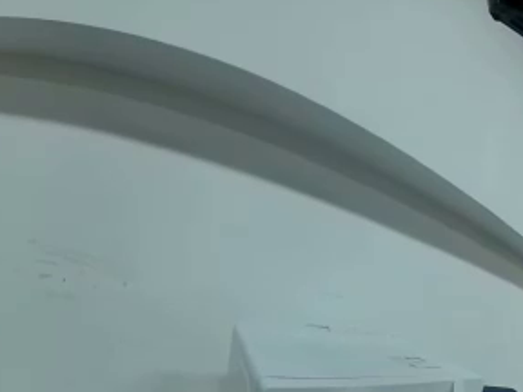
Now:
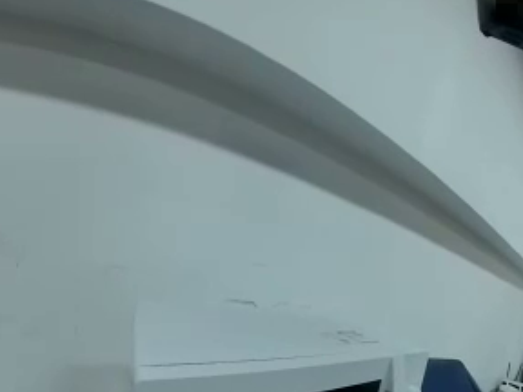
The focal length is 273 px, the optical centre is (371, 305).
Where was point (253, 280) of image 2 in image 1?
[328, 308]
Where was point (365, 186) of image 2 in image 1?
[427, 223]
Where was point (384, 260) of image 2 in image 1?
[443, 291]
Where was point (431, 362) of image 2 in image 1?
[486, 389]
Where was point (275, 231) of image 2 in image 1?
[348, 265]
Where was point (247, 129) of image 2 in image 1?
[325, 176]
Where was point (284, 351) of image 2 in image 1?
[365, 371]
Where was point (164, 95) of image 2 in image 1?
[254, 147]
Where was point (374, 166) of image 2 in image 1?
[436, 204]
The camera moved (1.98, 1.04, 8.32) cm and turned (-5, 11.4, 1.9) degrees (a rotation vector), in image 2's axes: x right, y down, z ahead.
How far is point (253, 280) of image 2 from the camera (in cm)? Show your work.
Match in image 1: (328, 308)
Lens distortion: too large to triangulate
Estimated depth ≈ 65.2 cm
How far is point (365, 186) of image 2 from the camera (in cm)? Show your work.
Match in image 1: (427, 223)
Lens distortion: too large to triangulate
Estimated depth ≈ 85.5 cm
